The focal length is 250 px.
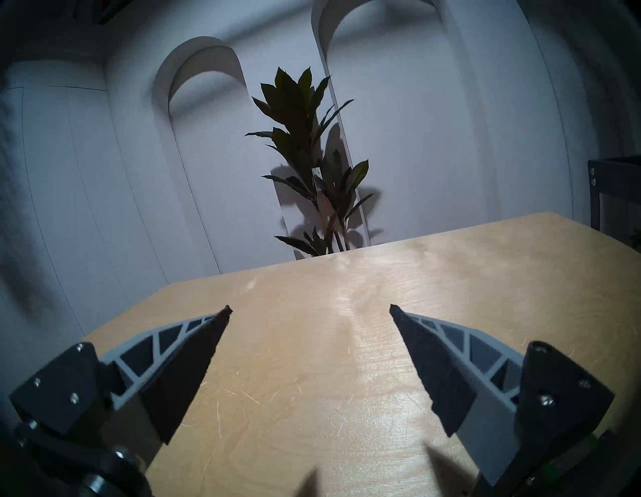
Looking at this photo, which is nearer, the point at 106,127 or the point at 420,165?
the point at 420,165

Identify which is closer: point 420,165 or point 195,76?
point 420,165

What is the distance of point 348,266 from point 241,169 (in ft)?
4.94

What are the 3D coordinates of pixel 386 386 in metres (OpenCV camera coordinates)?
(0.069, 0.132, 0.217)

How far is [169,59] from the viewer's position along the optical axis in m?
1.49

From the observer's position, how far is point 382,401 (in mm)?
203

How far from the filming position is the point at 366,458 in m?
0.16

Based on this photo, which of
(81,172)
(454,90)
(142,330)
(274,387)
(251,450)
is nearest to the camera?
(251,450)

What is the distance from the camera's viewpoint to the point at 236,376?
0.949ft

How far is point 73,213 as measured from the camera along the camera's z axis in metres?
1.33

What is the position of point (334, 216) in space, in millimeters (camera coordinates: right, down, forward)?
(106, -163, 1289)

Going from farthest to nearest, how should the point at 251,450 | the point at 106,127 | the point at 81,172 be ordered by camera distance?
the point at 106,127 > the point at 81,172 > the point at 251,450

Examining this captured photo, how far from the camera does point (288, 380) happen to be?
0.26m

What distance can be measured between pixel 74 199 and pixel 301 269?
1769mm

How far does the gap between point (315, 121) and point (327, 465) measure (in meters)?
1.48

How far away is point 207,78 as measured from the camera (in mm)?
1633

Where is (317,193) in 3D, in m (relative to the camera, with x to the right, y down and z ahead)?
(0.022, -0.314, 1.413)

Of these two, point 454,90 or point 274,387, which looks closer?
point 274,387

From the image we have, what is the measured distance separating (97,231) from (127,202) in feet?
1.22

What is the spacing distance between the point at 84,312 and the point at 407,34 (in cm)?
267.4

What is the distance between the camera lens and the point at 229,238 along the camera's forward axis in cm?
197.0

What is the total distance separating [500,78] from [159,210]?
8.021 ft

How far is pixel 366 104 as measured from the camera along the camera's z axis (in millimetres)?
1470
